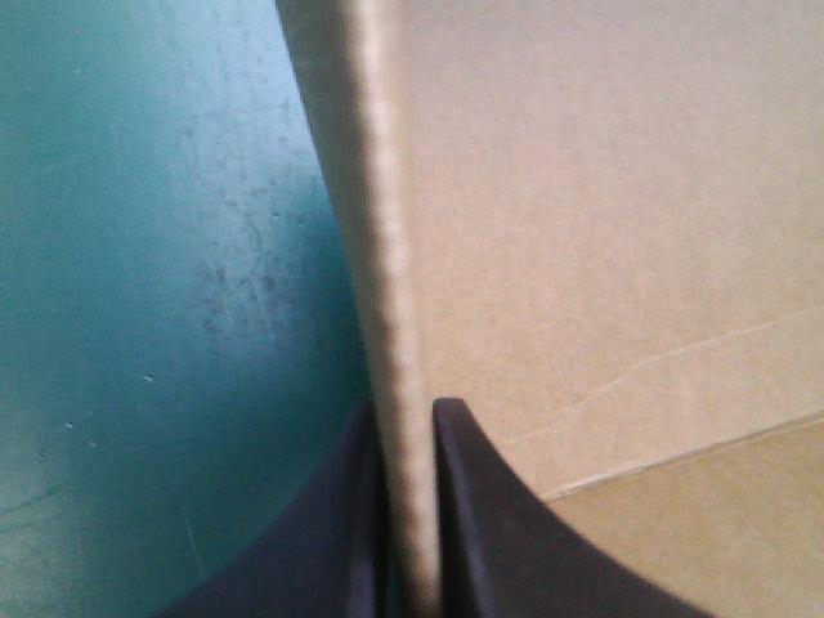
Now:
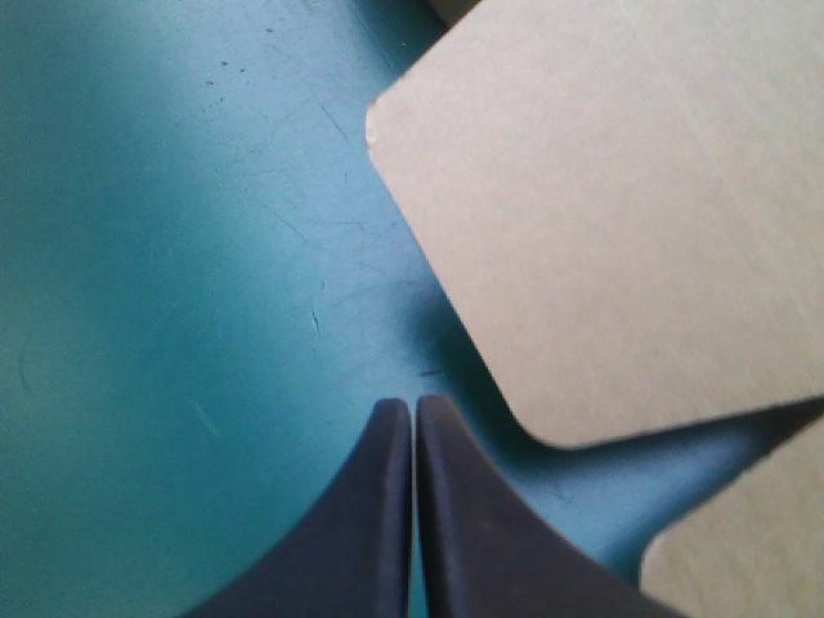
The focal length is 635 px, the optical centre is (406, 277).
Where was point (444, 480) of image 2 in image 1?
on the gripper
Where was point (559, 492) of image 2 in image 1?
out of view
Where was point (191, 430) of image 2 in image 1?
out of view
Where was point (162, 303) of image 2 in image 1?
out of view
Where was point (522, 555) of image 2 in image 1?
on the gripper
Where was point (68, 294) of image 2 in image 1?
out of view
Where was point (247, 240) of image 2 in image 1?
out of view
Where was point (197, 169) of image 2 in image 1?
out of view
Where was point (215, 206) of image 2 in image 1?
out of view
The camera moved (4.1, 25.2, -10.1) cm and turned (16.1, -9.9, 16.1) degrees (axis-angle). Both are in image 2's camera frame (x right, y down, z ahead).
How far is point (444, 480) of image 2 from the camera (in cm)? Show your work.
Match in image 1: it moves with the camera, so can't triangulate
Depth: about 8.6 cm
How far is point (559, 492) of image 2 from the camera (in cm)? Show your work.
Match in image 1: out of view, so can't triangulate
Depth: about 22.7 cm
